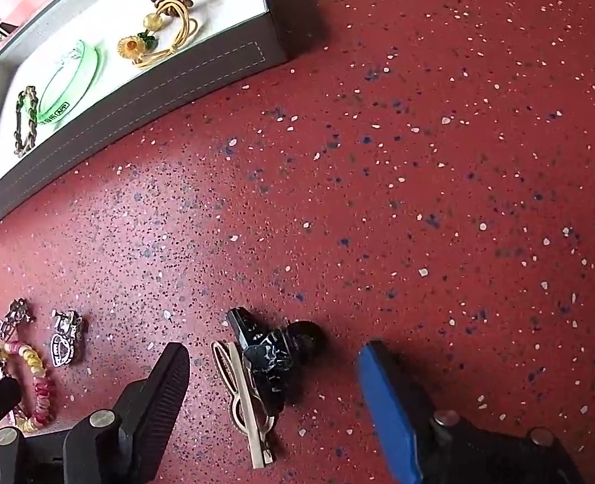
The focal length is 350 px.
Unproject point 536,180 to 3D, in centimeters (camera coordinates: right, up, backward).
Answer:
(10.3, 2.8, -12.3)

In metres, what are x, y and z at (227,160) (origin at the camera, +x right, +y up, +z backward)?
(-0.032, 0.038, -0.158)

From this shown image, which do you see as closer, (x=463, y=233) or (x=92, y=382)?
(x=463, y=233)

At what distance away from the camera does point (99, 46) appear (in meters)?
0.211

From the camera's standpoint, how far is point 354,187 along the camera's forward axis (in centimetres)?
14.1

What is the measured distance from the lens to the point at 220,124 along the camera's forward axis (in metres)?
0.164

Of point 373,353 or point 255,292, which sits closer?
point 373,353

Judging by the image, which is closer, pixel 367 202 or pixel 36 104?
pixel 367 202

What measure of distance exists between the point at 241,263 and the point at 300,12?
14.7cm

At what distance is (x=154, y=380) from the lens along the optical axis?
8.5 cm

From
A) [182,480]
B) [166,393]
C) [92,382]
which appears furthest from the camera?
[92,382]

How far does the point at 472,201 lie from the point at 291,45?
0.395 feet

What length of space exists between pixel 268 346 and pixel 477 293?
0.265ft

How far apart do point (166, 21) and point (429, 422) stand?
260 mm

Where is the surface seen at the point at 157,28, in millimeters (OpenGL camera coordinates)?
(-91, 146, -191)

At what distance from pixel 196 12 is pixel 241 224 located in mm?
157

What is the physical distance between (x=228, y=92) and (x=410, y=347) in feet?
0.483

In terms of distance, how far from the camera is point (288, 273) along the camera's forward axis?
0.139 metres

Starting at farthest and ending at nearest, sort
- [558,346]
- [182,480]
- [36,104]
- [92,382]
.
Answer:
[36,104], [92,382], [182,480], [558,346]

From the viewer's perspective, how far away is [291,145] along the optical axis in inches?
5.99

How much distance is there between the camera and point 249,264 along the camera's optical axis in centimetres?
14.4

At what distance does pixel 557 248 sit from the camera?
0.378 feet

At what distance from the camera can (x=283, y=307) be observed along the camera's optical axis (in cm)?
13.7
